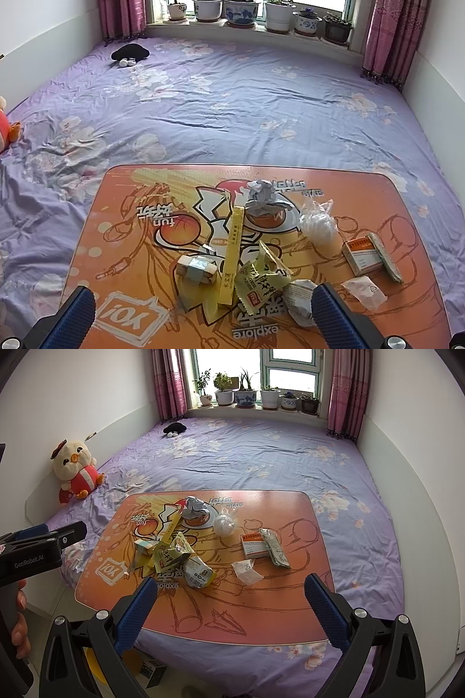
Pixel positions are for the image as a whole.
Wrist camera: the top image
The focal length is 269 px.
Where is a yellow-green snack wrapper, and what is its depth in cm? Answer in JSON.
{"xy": [260, 280], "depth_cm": 29.0}
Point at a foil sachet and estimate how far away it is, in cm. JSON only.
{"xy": [387, 258], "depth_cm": 31.9}
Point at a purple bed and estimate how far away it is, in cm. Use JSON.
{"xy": [227, 112], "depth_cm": 105.0}
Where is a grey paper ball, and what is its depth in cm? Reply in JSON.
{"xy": [260, 197], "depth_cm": 37.9}
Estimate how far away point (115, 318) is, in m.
0.300
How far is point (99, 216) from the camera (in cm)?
40.5
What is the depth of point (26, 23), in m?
0.950
